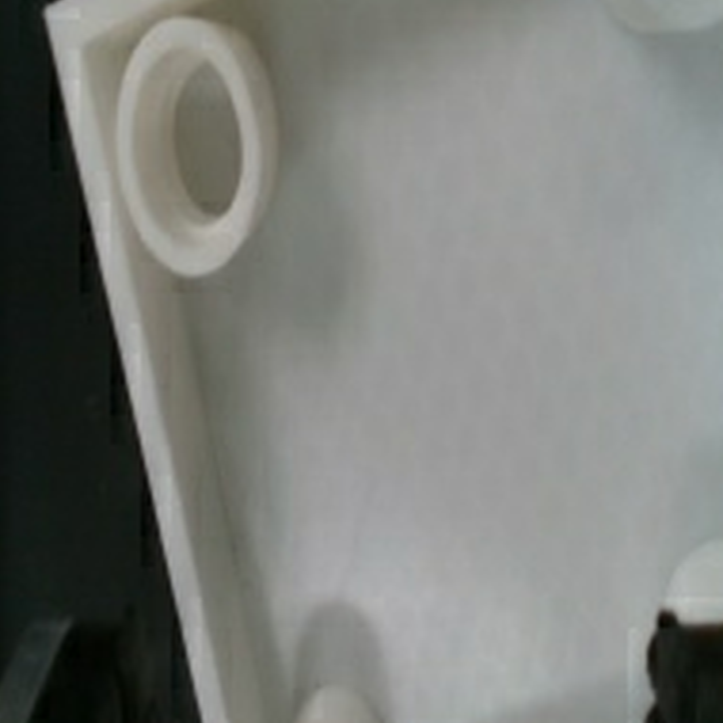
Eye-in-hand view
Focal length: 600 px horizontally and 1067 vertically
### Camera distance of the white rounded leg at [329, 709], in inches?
7.1

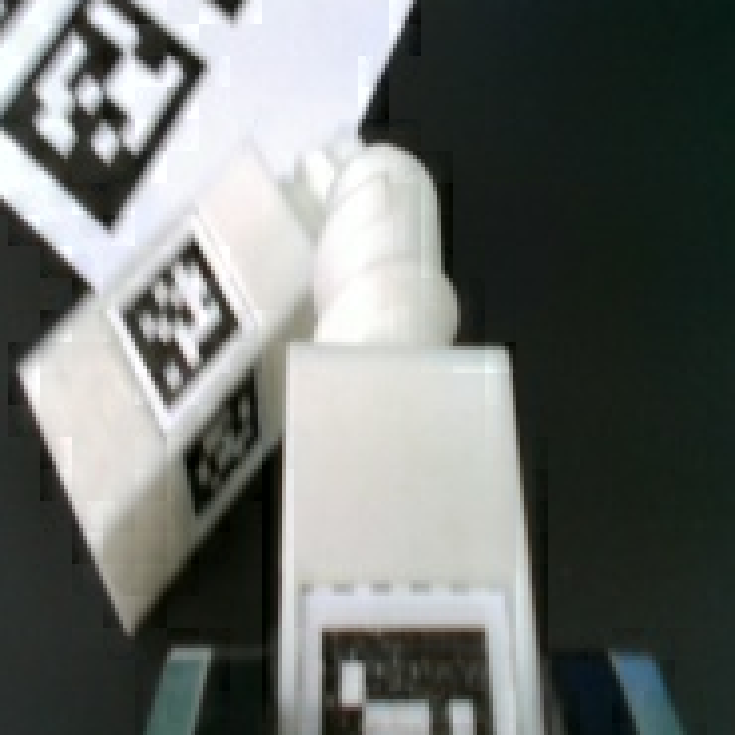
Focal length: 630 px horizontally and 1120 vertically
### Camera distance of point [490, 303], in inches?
7.4

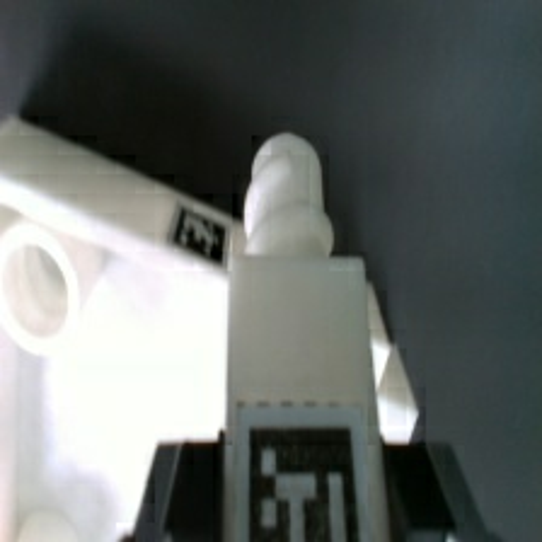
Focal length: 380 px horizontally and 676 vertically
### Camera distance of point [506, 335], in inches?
7.7

